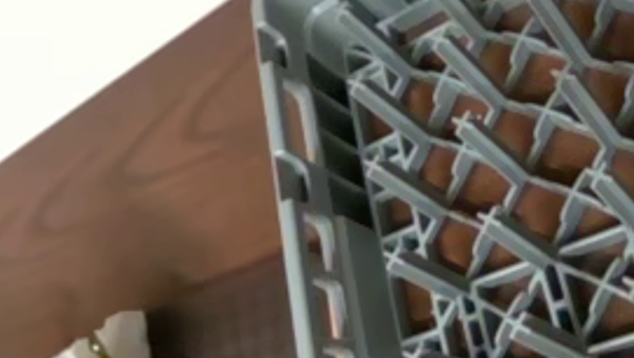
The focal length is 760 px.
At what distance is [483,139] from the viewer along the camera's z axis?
1.419 feet

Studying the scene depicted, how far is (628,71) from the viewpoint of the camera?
409mm

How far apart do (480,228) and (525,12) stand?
13.9 centimetres

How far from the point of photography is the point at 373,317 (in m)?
0.43

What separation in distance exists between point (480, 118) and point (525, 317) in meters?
0.13

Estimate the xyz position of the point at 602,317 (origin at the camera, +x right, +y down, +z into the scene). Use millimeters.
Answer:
(146, 71, 378)

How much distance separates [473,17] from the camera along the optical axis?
478 mm

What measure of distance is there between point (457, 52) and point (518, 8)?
4.9cm

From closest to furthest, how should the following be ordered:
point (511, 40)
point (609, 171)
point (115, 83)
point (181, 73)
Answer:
point (609, 171) → point (511, 40) → point (181, 73) → point (115, 83)

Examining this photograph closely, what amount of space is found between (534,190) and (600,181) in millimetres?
49

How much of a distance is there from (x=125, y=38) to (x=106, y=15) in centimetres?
3.3

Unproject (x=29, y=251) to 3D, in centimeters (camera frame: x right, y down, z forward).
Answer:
(-27.2, 7.0, 72.7)

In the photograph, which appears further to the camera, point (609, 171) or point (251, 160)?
point (251, 160)

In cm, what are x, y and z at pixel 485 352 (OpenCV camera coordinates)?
(9.3, 9.5, 40.8)

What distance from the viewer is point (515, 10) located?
0.47 metres

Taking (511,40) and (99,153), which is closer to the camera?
(511,40)

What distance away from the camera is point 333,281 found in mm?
414

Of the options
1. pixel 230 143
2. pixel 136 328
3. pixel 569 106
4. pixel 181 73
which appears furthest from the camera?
pixel 181 73

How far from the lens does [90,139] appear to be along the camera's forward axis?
2.388 feet

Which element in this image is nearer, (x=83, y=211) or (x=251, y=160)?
(x=251, y=160)

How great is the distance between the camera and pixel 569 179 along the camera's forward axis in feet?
1.36

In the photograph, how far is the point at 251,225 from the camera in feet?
1.85

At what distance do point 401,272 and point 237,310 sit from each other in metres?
0.14
